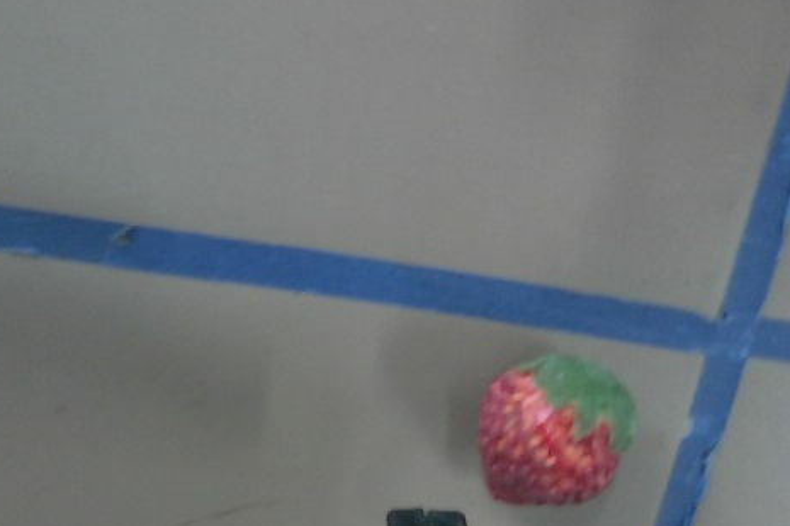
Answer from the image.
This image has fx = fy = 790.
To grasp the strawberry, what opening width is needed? roughly 0.034 metres
